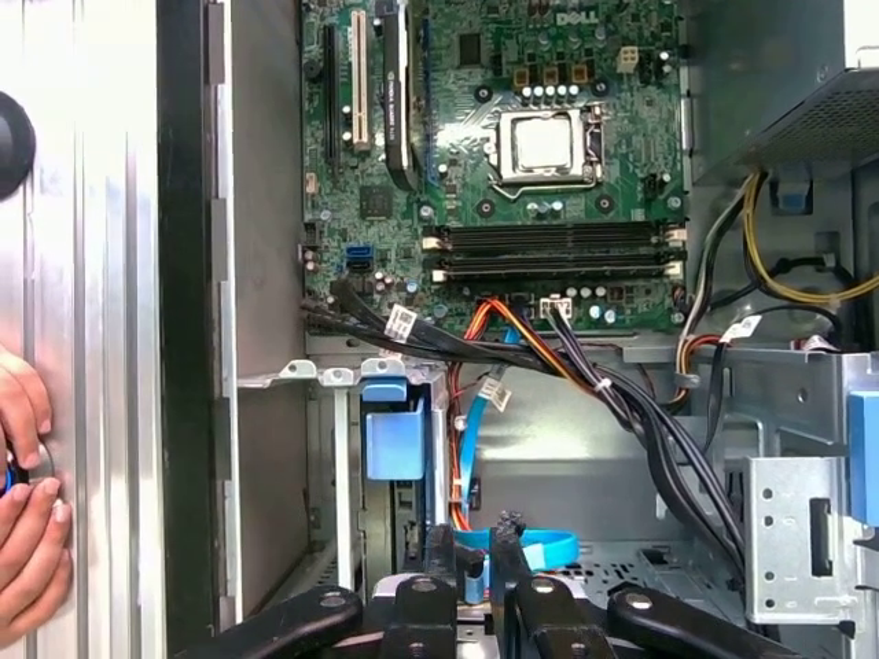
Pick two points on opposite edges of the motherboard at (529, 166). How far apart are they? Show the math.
Actual size ≈ 24.3 cm
Opposite edges: (305, 166), (681, 166)
Size in the image = 681 - 305 = 376 px
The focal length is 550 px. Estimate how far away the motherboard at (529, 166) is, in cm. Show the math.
Depth = focal length * actual size / size in the image = 550 * 24.3 / 376 = 35.5 cm
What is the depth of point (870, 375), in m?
0.194
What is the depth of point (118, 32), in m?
0.388
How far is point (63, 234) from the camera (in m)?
0.389
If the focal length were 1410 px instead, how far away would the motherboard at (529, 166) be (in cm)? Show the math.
Depth = focal length * actual size / size in the image = 1410 * 24.3 / 376 = 91.1 cm
